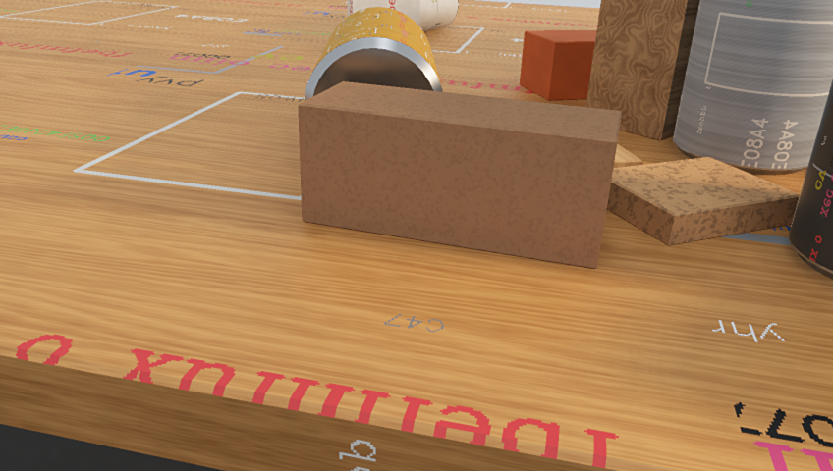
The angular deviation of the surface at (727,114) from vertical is 0 degrees.
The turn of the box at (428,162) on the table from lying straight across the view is 17 degrees.
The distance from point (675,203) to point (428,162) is 0.10 m.
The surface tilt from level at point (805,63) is 90 degrees.
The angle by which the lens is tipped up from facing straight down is 65 degrees.
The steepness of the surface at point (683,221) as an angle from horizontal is 90 degrees.
